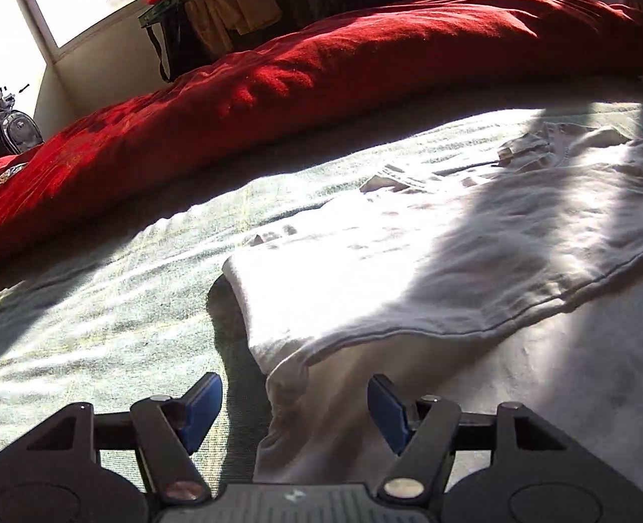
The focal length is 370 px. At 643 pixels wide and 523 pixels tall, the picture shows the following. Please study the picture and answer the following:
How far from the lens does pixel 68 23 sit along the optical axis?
1.568 metres

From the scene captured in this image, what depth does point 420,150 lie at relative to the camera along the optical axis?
365 millimetres

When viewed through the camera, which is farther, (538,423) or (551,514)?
(538,423)

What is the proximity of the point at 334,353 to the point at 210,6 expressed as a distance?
5.272 ft

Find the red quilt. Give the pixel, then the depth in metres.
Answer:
(298, 78), 0.455 metres

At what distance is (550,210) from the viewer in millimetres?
235

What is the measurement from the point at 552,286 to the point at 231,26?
1576 mm

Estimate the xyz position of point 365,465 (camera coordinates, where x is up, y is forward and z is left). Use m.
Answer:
(-0.088, 0.145, -0.021)

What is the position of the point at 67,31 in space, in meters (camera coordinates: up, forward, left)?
(1.499, 1.597, 1.531)

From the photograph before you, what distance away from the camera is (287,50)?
50.9cm

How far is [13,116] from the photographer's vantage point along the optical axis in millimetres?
1186

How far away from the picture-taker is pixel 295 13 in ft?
4.433

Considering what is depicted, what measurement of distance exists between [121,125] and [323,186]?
46.8cm

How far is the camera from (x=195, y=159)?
0.480 metres

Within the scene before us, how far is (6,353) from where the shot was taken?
320 mm

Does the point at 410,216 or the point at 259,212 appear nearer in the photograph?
the point at 410,216

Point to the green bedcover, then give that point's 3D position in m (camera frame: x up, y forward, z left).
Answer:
(74, 314), at (-0.052, 0.331, 0.262)

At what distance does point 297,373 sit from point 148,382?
4.80 inches
